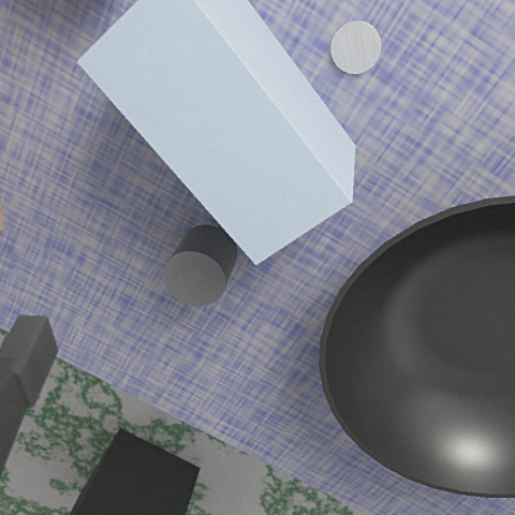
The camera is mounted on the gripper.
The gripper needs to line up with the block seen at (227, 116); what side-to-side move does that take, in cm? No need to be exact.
3cm left
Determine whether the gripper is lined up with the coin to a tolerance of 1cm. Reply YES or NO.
NO
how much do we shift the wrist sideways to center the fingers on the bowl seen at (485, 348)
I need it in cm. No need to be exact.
10cm right
